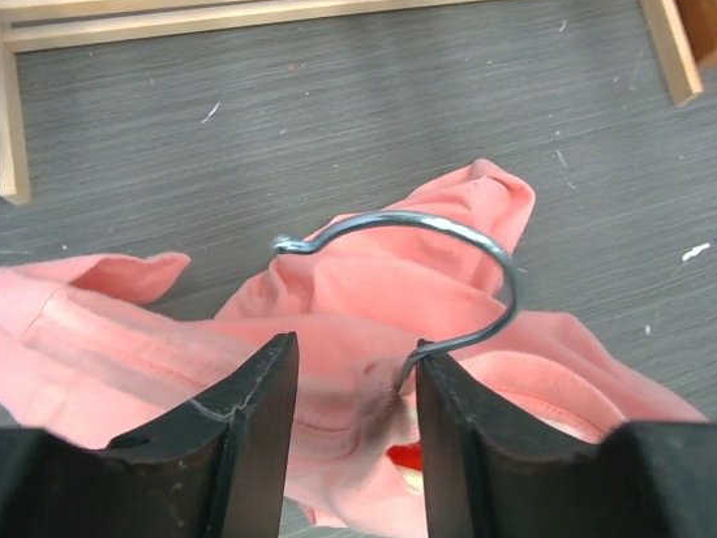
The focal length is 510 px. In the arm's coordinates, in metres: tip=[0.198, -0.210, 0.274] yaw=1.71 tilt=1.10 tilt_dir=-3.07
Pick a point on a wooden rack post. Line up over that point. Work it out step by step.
Wooden rack post: at (76, 17)
Spot straight below the gripper: (309, 381)
Gap right in the picture: about -0.197 m
Gap up in the picture: about 0.284 m
Picture right, in the arm's axes = (cos(yaw), sin(yaw)) = (cos(1.71), sin(1.71)) = (-0.139, 0.990)
Picture up, in the arm's axes = (-sin(yaw), cos(yaw)) = (-0.990, -0.139)
Move = gap right * picture right + gap up * picture up = -0.197 * (-0.139, 0.990) + 0.284 * (-0.990, -0.139) = (-0.254, -0.235) m
Target = tip + move = (0.198, -0.210) + (-0.254, -0.235) = (-0.056, -0.445) m
Length of the move = sqrt((-0.254)^2 + (-0.235)^2) = 0.346 m
Lined up before moving (within 0.02 m)? 0.346 >= 0.02, so no
